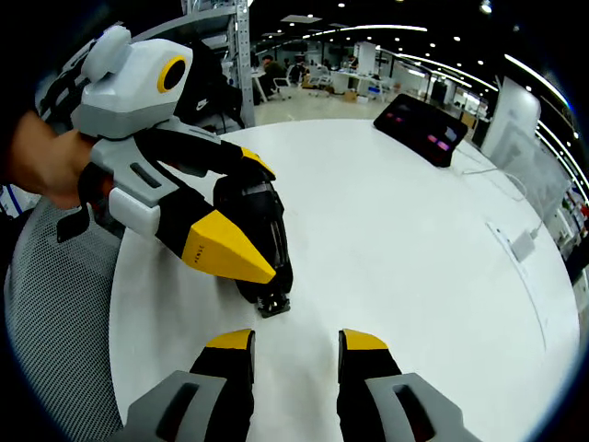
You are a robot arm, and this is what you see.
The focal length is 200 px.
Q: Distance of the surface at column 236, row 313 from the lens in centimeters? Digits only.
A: 15.2
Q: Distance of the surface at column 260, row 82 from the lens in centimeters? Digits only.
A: 285.3
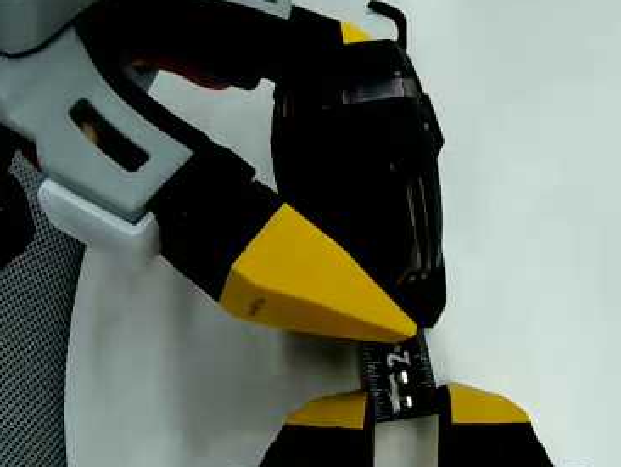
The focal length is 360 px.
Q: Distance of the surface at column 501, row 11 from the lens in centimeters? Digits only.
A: 22.3
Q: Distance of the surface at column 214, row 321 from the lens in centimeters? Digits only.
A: 16.7
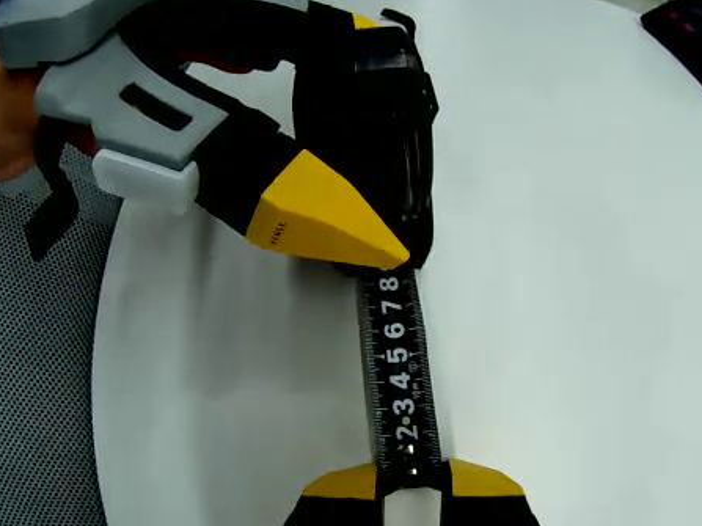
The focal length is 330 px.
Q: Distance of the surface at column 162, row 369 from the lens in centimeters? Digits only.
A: 15.7
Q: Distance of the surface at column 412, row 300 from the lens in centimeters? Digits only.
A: 12.2
